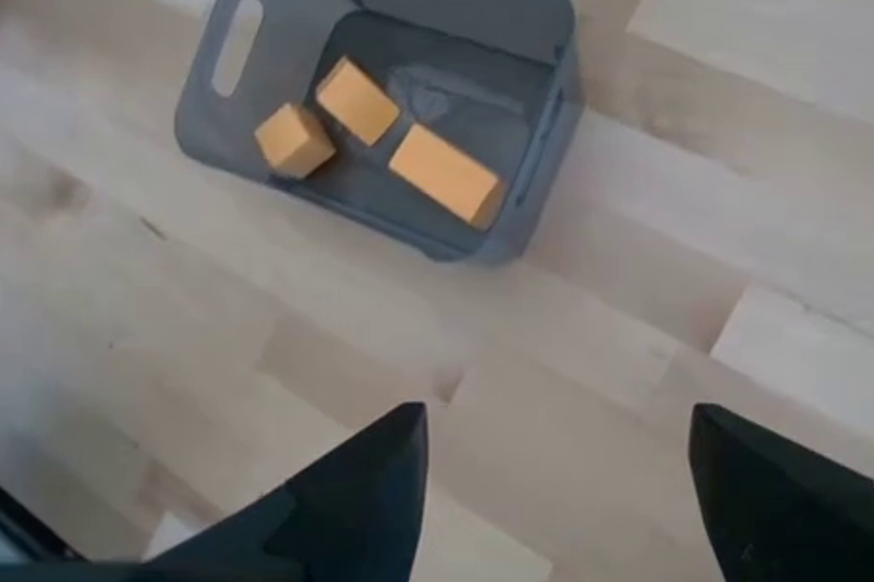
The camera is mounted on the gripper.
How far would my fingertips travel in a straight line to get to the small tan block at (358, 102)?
32.3cm
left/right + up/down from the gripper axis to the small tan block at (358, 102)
10.1cm left, then 4.8cm up
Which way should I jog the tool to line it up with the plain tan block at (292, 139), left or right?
Left
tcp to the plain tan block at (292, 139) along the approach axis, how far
28.8cm
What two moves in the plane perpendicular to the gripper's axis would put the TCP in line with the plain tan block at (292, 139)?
13.9cm left, then 2.8cm up
